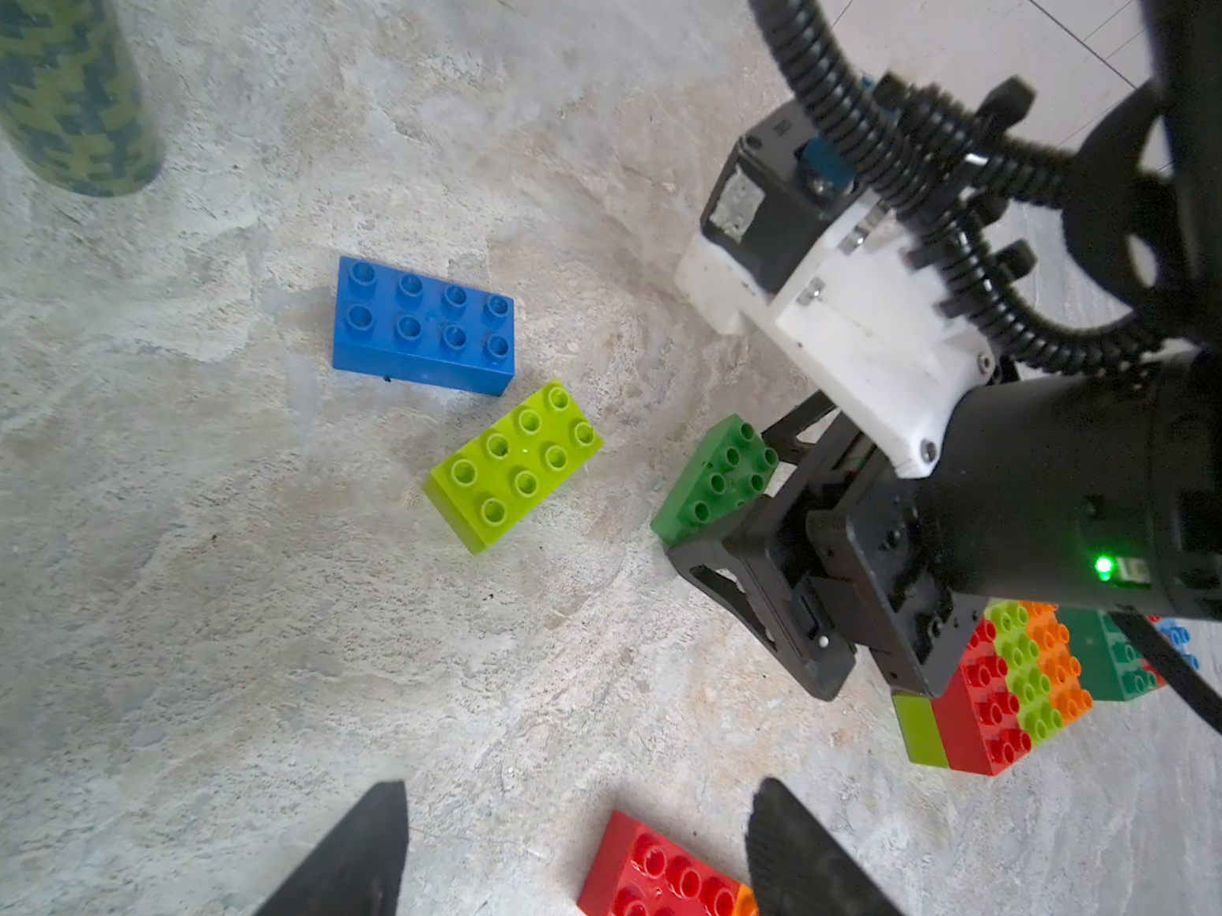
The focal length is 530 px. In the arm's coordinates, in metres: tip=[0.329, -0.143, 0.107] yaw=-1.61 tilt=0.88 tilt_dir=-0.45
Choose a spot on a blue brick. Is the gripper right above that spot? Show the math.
Blue brick: pixel (428, 330)
Spot straight below the gripper: (456, 744)
Offset right in the picture ≈ -0.023 m
Offset up in the picture ≈ 0.129 m
Picture right, in the arm's axes = (cos(yaw), sin(yaw)) = (cos(-1.61), sin(-1.61)) = (-0.039, -0.999)
Picture up, in the arm's axes = (-sin(yaw), cos(yaw)) = (0.999, -0.039)
Move = offset right × picture right + offset up × picture up = -0.023 × (-0.039, -0.999) + 0.129 × (0.999, -0.039) = (0.130, 0.018) m
Target = tip + move = (0.329, -0.143) + (0.130, 0.018) = (0.459, -0.125) m
Length of the move = √(0.130² + 0.018²) = 0.131 m
Lined up (within 0.02 m)? 0.131 ≥ 0.02, so no
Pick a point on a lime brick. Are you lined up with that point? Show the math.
Lime brick: pixel (518, 462)
Spot straight below the gripper: (456, 744)
Offset right in the picture ≈ 0.012 m
Offset up in the picture ≈ 0.088 m
Picture right, in the arm's axes = (cos(yaw), sin(yaw)) = (cos(-1.61), sin(-1.61)) = (-0.039, -0.999)
Picture up, in the arm's axes = (-sin(yaw), cos(yaw)) = (0.999, -0.039)
Move = offset right × picture right + offset up × picture up = 0.012 × (-0.039, -0.999) + 0.088 × (0.999, -0.039) = (0.087, -0.015) m
Target = tip + move = (0.329, -0.143) + (0.087, -0.015) = (0.416, -0.158) m
Length of the move = √(0.087² + (-0.015)²) = 0.088 m
Lined up (within 0.02 m)? 0.088 ≥ 0.02, so no
